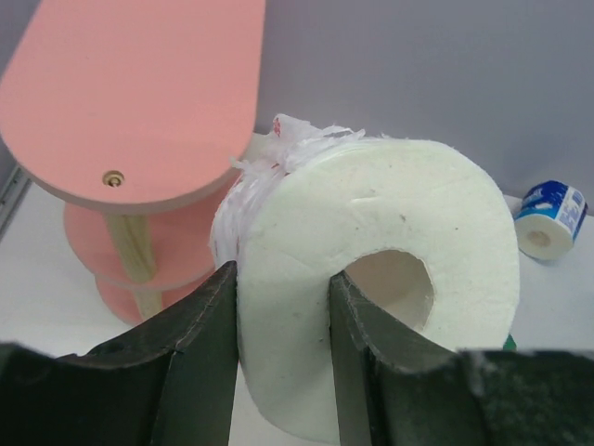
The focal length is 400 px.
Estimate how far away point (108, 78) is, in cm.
29.5
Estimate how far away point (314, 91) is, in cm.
67.8
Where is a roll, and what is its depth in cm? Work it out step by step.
Position in the image: (549, 218)
Edge pixels: (533, 256), (564, 184)
Size in the image = √((564 − 533)² + (256 − 184)²) = 78 px
Actual size ≈ 14.7 cm
Depth = focal length × actual size / size in the image = 400 × 14.7 / 78 = 75.4 cm
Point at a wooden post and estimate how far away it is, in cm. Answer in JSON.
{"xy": [129, 227], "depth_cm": 29.9}
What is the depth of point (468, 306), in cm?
14.5
